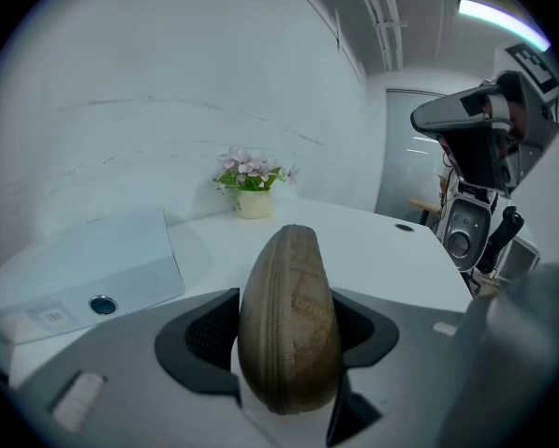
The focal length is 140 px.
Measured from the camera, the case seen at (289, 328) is 6.5 centimetres away.
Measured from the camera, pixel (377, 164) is 182.5 centimetres away.
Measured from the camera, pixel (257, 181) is 34.2 centimetres away.
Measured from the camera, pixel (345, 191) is 136.1 centimetres away.
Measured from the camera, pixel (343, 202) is 139.0 centimetres away.
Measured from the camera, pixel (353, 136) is 116.9 centimetres away.
